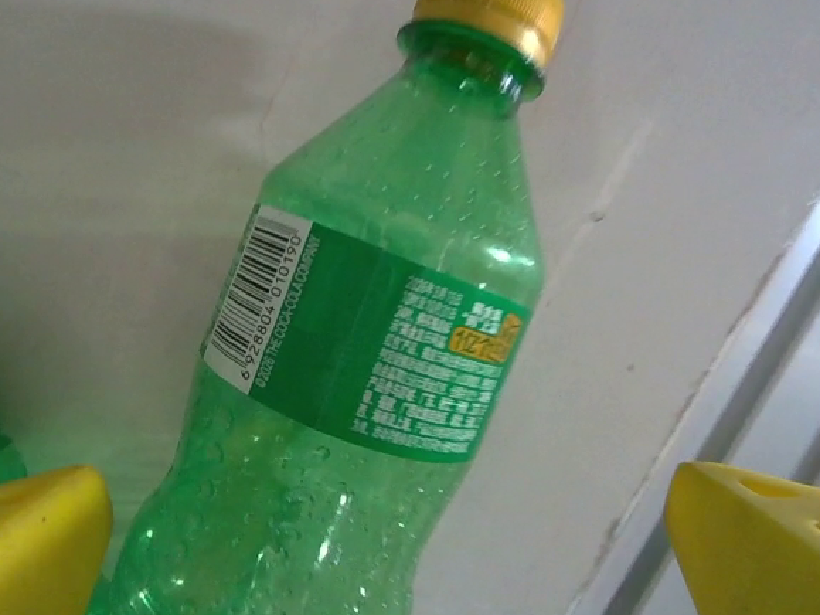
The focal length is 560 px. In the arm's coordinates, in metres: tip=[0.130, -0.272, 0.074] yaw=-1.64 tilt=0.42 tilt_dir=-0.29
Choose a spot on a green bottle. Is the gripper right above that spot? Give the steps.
Green bottle: pixel (363, 359)
Going straight down, the gripper lands at: (385, 488)
Error right in the image: about -0.004 m
Error up in the image: about 0.024 m
Image right, in the arm's axes = (cos(yaw), sin(yaw)) = (cos(-1.64), sin(-1.64)) = (-0.069, -0.998)
Image up, in the arm's axes = (-sin(yaw), cos(yaw)) = (0.998, -0.069)
Move = error right * image right + error up * image up = -0.004 * (-0.069, -0.998) + 0.024 * (0.998, -0.069) = (0.024, 0.002) m
Goal = tip + move = (0.130, -0.272) + (0.024, 0.002) = (0.154, -0.270) m
Length of the move = sqrt(0.024^2 + 0.002^2) = 0.024 m
Lined up (within 0.02 m)? 0.024 >= 0.02, so no
